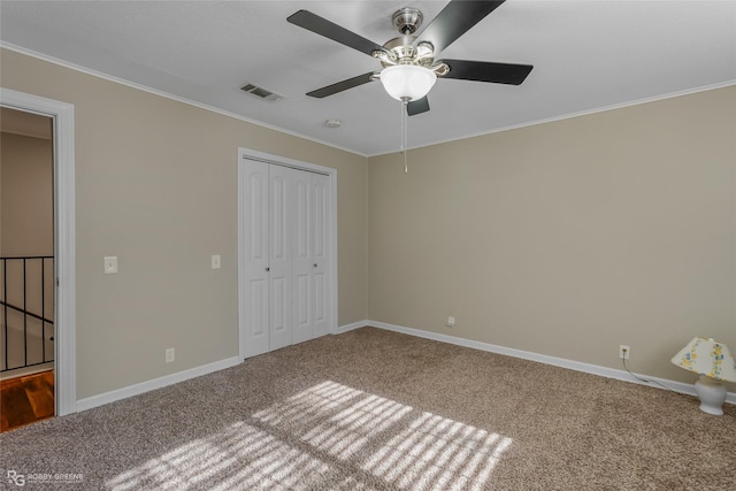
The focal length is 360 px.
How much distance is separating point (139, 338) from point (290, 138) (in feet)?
8.12

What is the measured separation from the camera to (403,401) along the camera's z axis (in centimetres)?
278

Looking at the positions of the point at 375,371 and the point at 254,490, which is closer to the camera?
the point at 254,490

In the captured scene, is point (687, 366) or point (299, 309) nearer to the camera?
point (687, 366)

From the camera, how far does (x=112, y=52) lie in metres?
2.30

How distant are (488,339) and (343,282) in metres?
1.93

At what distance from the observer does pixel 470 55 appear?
2.30 metres

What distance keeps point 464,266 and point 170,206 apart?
307 centimetres

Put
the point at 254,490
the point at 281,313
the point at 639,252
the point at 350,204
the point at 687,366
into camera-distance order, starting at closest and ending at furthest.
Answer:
1. the point at 254,490
2. the point at 687,366
3. the point at 639,252
4. the point at 281,313
5. the point at 350,204

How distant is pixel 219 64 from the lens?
2.45m

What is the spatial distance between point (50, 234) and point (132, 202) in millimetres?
2646

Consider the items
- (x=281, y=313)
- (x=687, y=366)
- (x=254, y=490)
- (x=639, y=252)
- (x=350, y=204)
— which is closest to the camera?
(x=254, y=490)

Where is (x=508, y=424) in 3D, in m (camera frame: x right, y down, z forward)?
(0.95, 1.21, 2.41)

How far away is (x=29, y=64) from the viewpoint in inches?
91.9

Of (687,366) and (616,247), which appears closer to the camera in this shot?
(687,366)

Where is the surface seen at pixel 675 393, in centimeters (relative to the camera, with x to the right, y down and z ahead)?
(248, 119, 289)

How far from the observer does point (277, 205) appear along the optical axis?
4.03 meters

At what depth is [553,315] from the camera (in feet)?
11.7

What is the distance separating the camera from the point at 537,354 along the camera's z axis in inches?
144

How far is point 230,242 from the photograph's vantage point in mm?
3484

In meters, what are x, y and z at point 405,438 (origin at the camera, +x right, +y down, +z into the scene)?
(0.24, 1.22, 2.26)

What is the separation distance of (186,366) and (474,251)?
10.3 ft

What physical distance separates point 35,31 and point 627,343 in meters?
4.84
